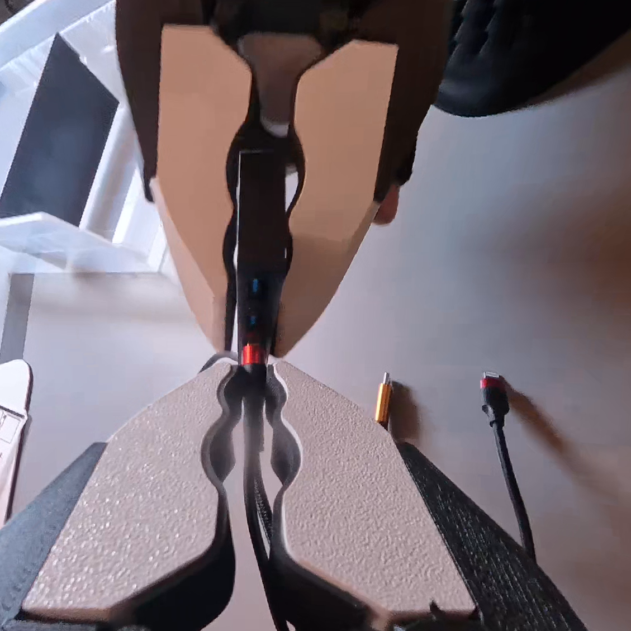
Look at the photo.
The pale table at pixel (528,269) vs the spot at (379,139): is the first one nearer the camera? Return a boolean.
False

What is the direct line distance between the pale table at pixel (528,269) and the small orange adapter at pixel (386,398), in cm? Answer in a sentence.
The distance of the pale table at pixel (528,269) from the small orange adapter at pixel (386,398) is about 8.9 centimeters.

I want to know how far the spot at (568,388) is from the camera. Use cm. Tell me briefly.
The spot at (568,388) is at a depth of 20.9 centimeters.

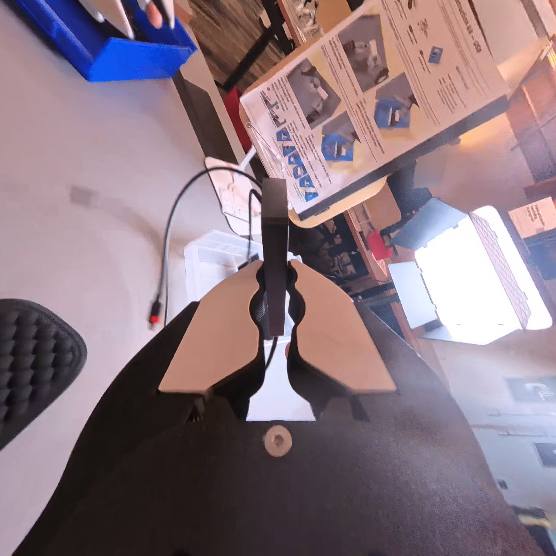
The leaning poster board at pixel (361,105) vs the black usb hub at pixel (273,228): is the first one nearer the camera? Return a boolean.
False

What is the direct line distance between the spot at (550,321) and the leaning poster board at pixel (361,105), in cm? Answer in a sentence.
The distance of the spot at (550,321) from the leaning poster board at pixel (361,105) is about 49.7 centimeters.

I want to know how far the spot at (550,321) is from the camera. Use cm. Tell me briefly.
The spot at (550,321) is at a depth of 34.2 centimeters.

